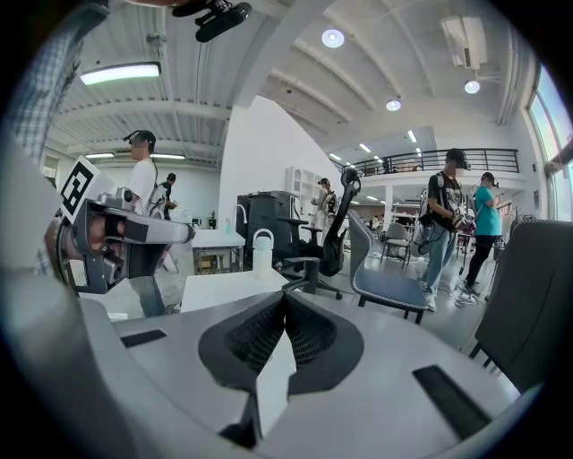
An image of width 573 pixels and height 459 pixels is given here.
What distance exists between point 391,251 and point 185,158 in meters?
6.224

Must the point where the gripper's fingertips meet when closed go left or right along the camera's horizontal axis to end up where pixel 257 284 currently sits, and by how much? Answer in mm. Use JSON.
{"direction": "left", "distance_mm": 118}

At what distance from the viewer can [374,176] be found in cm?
480.0

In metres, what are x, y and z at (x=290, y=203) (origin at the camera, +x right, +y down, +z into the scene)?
(0.047, -0.328, 1.793)

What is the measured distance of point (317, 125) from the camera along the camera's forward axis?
18.321 ft

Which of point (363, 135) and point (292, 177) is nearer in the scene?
point (292, 177)

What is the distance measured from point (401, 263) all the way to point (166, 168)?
21.982 ft

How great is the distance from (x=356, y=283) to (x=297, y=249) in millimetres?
454

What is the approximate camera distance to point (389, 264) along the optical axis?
2.147 metres

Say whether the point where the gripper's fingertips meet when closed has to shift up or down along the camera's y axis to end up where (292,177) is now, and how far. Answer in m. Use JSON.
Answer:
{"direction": "up", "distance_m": 1.168}

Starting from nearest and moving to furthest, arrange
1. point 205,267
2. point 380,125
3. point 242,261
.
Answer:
point 242,261
point 205,267
point 380,125

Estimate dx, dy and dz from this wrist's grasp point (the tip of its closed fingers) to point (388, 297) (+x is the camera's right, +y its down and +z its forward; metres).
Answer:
(0.461, 0.260, 0.379)

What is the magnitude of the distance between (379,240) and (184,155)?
7.221 m

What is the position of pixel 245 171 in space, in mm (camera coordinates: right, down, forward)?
(-713, -965, 2191)

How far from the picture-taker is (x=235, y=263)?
184.8cm

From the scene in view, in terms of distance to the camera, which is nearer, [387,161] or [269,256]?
[269,256]

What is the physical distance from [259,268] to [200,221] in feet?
8.307

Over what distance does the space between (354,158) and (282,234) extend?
6.768m

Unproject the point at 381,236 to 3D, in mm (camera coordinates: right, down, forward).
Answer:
(3459, 319, 4351)

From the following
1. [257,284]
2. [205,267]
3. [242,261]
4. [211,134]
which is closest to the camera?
[257,284]

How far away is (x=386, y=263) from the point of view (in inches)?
87.76

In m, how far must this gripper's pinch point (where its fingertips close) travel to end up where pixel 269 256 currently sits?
0.489

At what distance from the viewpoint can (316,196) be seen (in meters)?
3.434

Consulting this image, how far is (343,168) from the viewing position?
6.561m

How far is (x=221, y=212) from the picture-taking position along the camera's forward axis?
70.70 inches

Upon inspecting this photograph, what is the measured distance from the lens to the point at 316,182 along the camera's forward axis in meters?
3.375

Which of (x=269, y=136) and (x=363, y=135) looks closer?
(x=269, y=136)
